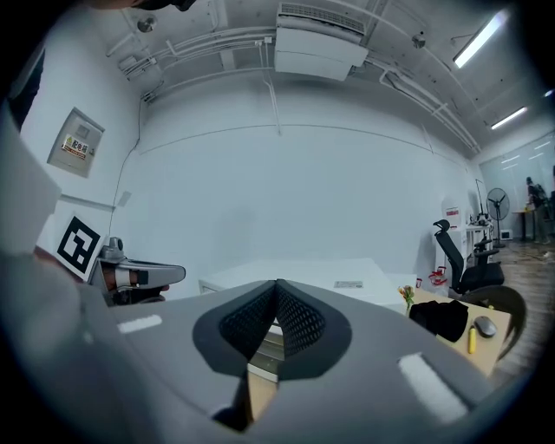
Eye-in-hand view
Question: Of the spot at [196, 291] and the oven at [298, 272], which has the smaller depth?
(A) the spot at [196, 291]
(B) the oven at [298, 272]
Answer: B

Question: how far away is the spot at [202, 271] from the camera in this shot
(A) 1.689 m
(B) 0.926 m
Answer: B

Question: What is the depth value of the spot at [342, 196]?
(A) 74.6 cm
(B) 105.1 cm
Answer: B

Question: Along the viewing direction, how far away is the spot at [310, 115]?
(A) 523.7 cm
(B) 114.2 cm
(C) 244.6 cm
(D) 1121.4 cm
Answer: B

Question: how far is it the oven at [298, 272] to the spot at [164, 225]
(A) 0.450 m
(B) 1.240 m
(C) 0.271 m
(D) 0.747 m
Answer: B

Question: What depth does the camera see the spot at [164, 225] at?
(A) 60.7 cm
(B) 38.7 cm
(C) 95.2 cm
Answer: C

